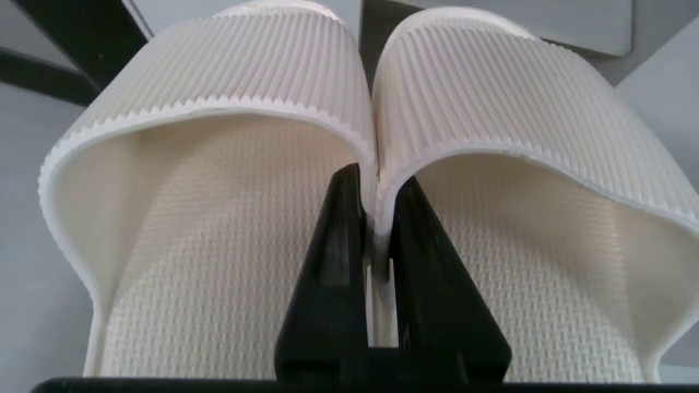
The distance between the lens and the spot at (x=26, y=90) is 0.58 m.
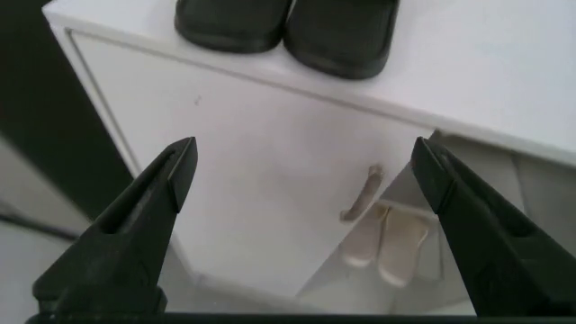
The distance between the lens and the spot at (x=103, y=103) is 0.29 m.
